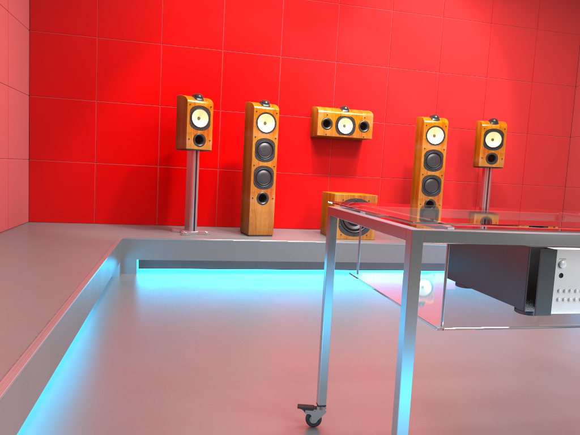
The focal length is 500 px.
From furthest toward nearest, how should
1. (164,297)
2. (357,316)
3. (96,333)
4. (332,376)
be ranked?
(164,297) → (357,316) → (96,333) → (332,376)

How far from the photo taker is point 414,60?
461cm

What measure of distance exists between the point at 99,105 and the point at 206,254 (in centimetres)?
158

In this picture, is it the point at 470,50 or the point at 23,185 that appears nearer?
the point at 23,185

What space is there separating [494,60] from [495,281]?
4.21 m

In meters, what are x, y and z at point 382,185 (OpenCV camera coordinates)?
(0.86, -0.30, 4.67)

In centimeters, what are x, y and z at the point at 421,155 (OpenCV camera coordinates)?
(110, -52, 418)

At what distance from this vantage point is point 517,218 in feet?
3.80

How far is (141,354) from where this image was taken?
6.67 feet

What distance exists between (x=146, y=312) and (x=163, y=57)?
7.84ft

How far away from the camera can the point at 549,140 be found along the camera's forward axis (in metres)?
5.00

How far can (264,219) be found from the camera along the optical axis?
154 inches

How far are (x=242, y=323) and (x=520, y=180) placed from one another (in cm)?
364

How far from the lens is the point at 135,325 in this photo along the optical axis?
2.40m

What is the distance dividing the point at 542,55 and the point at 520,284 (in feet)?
15.1

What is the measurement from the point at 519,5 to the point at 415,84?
4.26 feet

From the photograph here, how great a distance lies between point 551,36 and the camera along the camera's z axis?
16.0 ft

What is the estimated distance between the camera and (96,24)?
401 cm

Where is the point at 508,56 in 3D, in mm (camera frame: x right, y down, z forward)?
(2092, -1539, 4813)

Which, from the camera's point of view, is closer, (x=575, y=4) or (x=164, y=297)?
(x=164, y=297)

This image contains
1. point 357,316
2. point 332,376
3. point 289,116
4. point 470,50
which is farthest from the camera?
point 470,50

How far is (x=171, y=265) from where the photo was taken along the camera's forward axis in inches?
147

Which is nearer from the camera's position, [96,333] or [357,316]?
[96,333]
